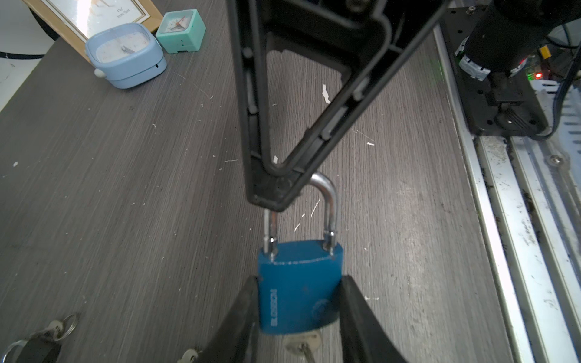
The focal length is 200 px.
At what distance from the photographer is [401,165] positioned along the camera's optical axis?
0.227m

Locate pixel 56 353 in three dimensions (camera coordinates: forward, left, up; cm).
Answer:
(19.4, 22.9, -15.9)

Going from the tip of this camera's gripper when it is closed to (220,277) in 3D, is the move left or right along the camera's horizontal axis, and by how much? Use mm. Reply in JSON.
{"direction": "left", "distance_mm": 77}

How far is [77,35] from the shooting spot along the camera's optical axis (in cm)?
32.2

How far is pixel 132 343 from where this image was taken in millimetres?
191

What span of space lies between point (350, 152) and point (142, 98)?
0.328m

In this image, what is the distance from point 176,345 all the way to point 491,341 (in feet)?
0.877

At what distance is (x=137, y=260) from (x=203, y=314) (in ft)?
0.315

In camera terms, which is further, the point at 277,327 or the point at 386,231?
the point at 386,231

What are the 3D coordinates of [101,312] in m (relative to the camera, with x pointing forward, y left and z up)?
(0.204, 0.198, -0.131)

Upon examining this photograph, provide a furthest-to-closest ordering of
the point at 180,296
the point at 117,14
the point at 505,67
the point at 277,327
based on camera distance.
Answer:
the point at 117,14
the point at 505,67
the point at 180,296
the point at 277,327

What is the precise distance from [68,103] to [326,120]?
0.479 metres

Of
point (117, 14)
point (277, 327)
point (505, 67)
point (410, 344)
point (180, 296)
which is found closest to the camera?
point (277, 327)

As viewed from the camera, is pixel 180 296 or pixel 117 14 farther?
pixel 117 14

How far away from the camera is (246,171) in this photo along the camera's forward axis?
75mm

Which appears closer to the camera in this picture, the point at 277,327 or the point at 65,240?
the point at 277,327

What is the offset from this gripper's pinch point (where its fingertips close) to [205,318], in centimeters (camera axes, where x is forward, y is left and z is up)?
(9.7, 8.6, -7.7)

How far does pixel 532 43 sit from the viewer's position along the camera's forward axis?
0.668 feet

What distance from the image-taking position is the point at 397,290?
0.183m

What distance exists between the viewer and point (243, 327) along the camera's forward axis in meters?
0.069

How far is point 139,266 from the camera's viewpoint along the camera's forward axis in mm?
217

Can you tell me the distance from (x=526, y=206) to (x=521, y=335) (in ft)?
0.358

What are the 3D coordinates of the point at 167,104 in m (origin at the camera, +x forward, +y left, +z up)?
(0.307, 0.198, 0.098)

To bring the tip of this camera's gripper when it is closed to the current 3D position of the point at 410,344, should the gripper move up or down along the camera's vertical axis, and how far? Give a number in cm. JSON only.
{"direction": "down", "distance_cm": 8.1}

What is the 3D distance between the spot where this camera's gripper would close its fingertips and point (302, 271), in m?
0.015

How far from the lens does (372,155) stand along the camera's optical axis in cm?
23.6

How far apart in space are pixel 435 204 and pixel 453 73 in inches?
6.78
